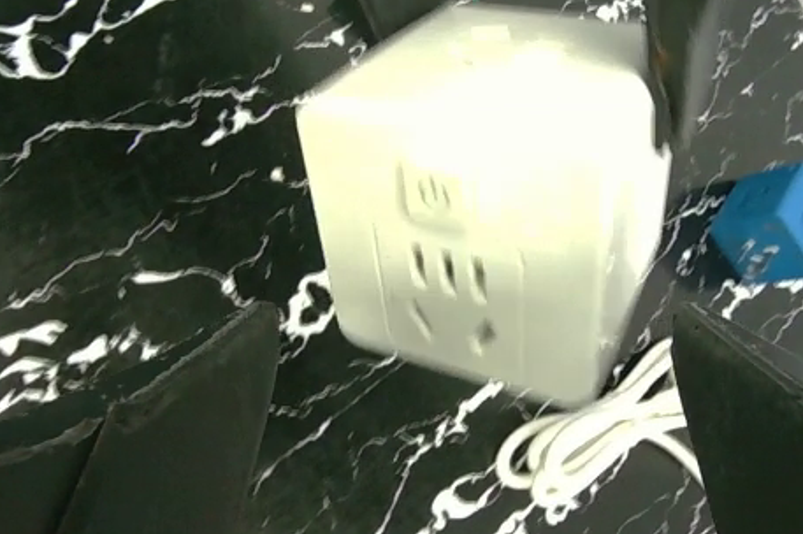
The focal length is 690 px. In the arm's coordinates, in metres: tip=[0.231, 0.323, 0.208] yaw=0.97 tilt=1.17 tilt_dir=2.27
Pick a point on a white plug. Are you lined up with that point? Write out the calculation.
White plug: at (485, 169)
Going straight down, the gripper lands at: (471, 320)
Gap right in the image: about -0.018 m (measured parallel to the ground, though from here the point appears right of the landing spot)
Gap up in the image: about 0.021 m
Image right, in the arm's axes = (cos(yaw), sin(yaw)) = (cos(0.97), sin(0.97)) = (0.565, 0.825)
Image up, in the arm's axes = (-sin(yaw), cos(yaw)) = (-0.825, 0.565)
Move = gap right * image right + gap up * image up = -0.018 * (0.565, 0.825) + 0.021 * (-0.825, 0.565) = (-0.027, -0.003) m
Target = tip + move = (0.231, 0.323) + (-0.027, -0.003) = (0.204, 0.320) m
Distance to move = sqrt((-0.027)^2 + (-0.003)^2) = 0.027 m
Lined up (within 0.02 m)? 0.027 >= 0.02, so no
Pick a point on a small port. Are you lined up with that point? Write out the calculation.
Small port: at (415, 310)
Going straight down, the gripper lands at: (471, 320)
Gap right in the image: about -0.015 m
Gap up in the image: about 0.001 m
Image right, in the arm's axes = (cos(yaw), sin(yaw)) = (cos(0.97), sin(0.97)) = (0.565, 0.825)
Image up, in the arm's axes = (-sin(yaw), cos(yaw)) = (-0.825, 0.565)
Move = gap right * image right + gap up * image up = -0.015 * (0.565, 0.825) + 0.001 * (-0.825, 0.565) = (-0.009, -0.012) m
Target = tip + move = (0.231, 0.323) + (-0.009, -0.012) = (0.222, 0.311) m
Distance to move = sqrt((-0.009)^2 + (-0.012)^2) = 0.015 m
Lined up (within 0.02 m)? 0.015 < 0.02, so yes
